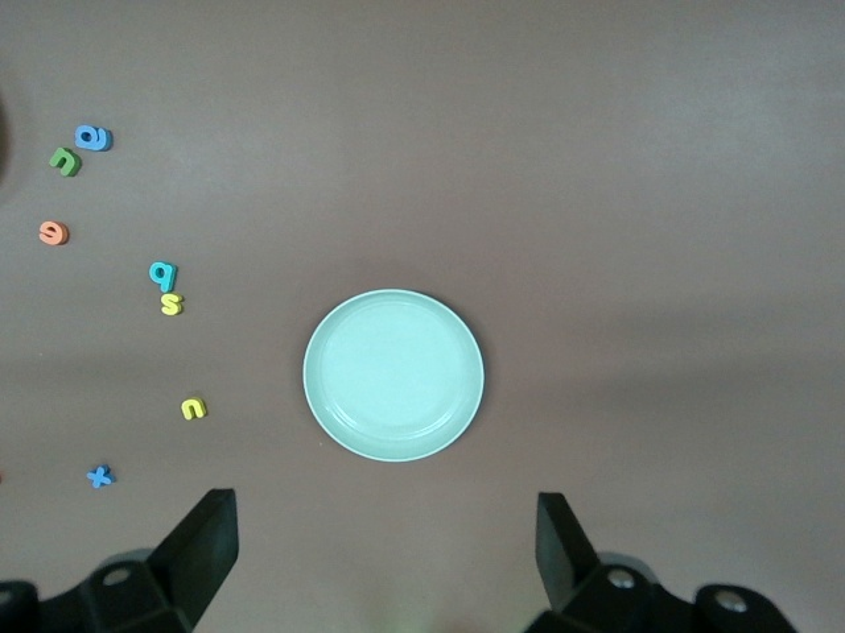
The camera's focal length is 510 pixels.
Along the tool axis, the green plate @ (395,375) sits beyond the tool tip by 41.5 centimeters.
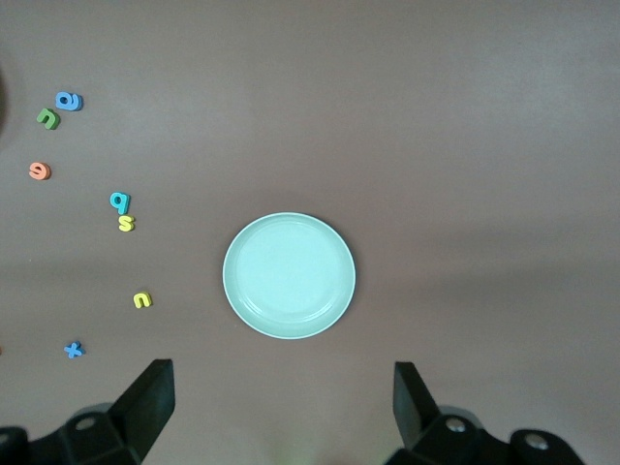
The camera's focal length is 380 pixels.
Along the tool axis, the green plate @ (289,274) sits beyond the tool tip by 41.5 centimeters.
